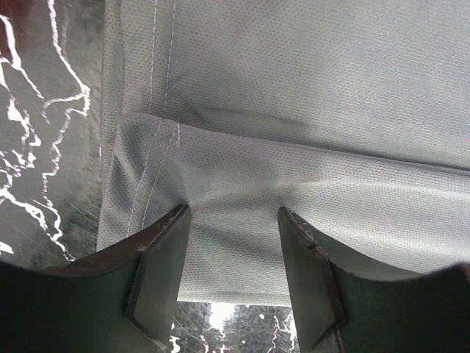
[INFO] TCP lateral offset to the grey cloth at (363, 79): Right: 57 mm
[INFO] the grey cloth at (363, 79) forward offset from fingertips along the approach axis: 33 mm
